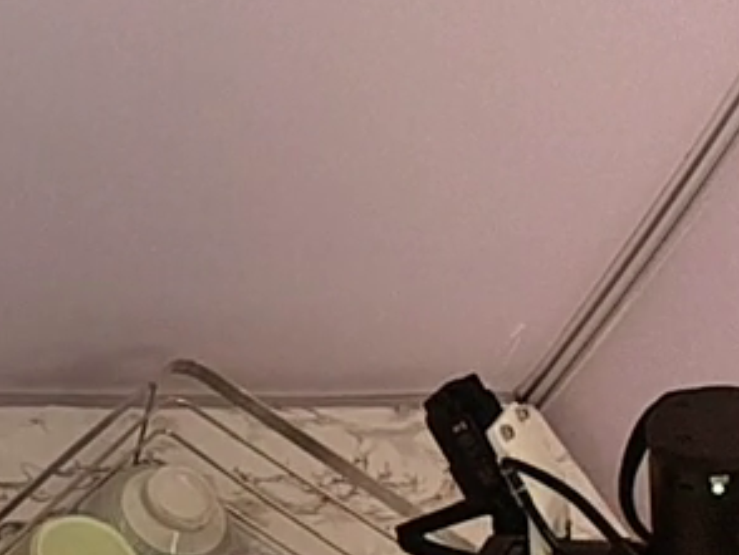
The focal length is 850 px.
Distance between the point at (x=707, y=224) and the point at (x=320, y=212) please
[a] 26 cm
[b] 49 cm
[c] 8 cm
[d] 14 cm
-> b
Along the viewing direction, how far away is the point at (x=707, y=224)?
[a] 174 cm
[b] 92 cm
-> b
Which is nearer in depth, the point at (x=154, y=197) or the point at (x=642, y=131)?
[a] the point at (x=642, y=131)
[b] the point at (x=154, y=197)
-> b
